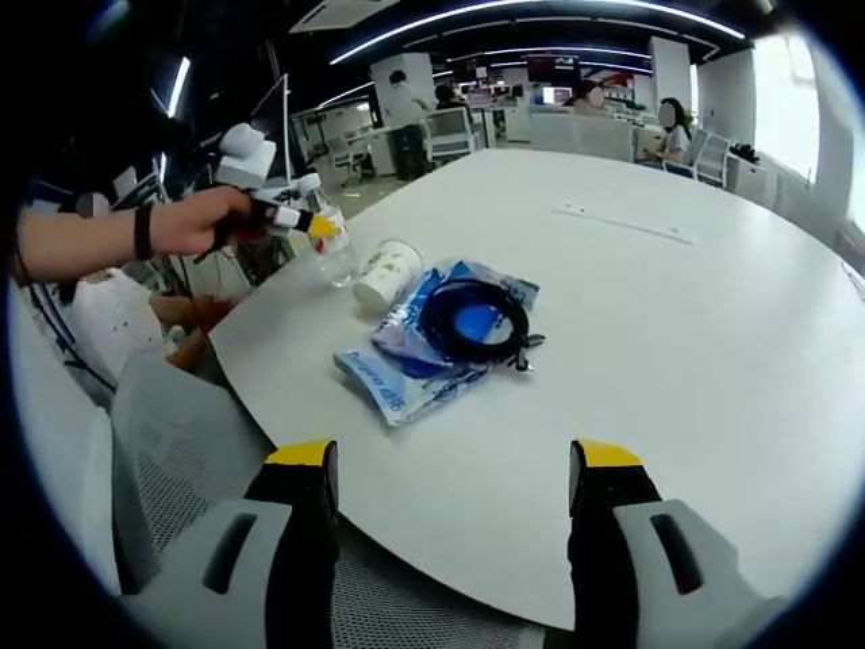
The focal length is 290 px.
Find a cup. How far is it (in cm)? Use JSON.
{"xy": [395, 264], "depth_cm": 34.1}
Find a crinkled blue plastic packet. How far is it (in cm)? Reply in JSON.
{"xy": [407, 377], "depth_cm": 27.2}
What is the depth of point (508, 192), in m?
0.614
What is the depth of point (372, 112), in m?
3.692
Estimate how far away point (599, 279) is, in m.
0.338
